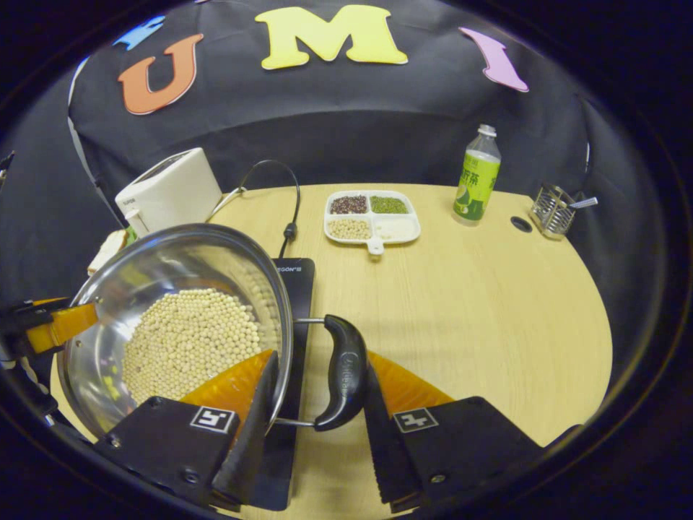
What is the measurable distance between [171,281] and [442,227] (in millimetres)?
429

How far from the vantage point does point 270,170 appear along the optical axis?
550 mm

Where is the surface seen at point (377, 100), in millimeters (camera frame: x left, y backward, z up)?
(-92, -434, 439)

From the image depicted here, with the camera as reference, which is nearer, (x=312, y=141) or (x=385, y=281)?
(x=385, y=281)

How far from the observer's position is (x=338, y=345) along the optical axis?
0.121 meters

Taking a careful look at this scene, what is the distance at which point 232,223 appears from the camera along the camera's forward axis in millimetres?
413

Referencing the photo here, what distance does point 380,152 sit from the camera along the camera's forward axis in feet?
1.801

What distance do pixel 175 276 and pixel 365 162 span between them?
0.540 metres

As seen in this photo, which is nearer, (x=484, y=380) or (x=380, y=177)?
(x=484, y=380)

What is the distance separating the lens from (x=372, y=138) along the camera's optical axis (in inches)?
20.32

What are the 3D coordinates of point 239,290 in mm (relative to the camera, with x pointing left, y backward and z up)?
(102, -203, -33)

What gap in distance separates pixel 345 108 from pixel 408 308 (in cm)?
51.8

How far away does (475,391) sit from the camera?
0.628ft

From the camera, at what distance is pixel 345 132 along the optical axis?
0.502 m

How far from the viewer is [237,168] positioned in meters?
0.540

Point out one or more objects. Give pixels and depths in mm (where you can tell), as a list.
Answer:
- green bottle [476, 175]: 318 mm
- black induction cooktop [292, 289]
- divided snack tray [372, 215]: 391 mm
- wire rack [554, 211]

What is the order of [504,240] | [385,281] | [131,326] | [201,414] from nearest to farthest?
1. [201,414]
2. [131,326]
3. [385,281]
4. [504,240]

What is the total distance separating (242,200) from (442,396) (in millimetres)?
543
